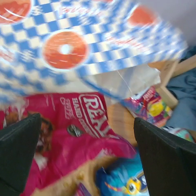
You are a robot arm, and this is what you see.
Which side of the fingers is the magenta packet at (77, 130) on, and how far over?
Left: 1.7 centimetres
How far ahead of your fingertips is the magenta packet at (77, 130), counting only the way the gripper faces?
4.7 centimetres
